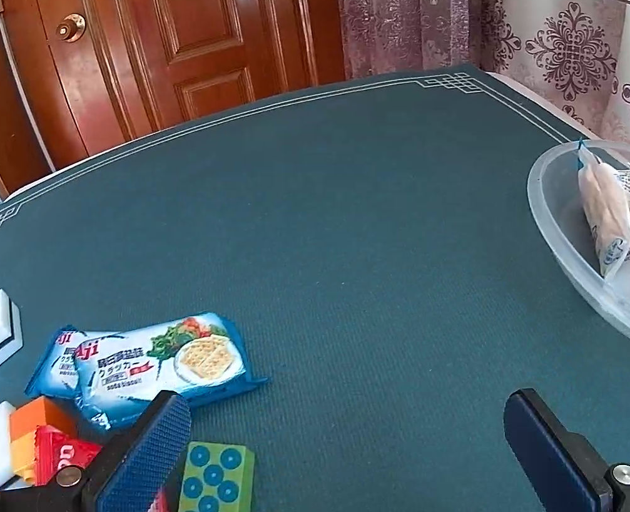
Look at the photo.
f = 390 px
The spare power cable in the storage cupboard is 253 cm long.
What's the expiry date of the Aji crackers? Can't tell from the photo
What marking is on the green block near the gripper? Blue circles
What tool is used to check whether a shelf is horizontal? A spirit level
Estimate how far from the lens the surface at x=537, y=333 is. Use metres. 0.185
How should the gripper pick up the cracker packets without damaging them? Grip them lightly by the sealed edge so the crackers inside don't get crushed.
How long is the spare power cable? The spare power cable is 253 cm long.
